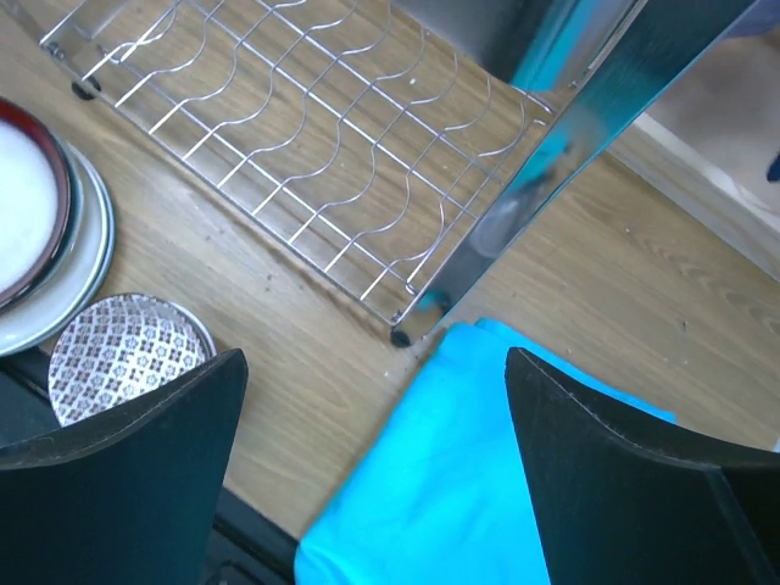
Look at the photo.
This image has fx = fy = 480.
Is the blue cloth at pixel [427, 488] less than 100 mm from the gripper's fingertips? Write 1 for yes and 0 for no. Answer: 0
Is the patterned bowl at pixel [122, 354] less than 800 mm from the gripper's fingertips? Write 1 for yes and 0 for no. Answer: 1
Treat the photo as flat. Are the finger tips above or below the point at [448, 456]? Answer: above
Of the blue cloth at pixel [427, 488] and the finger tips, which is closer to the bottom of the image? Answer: the blue cloth at pixel [427, 488]
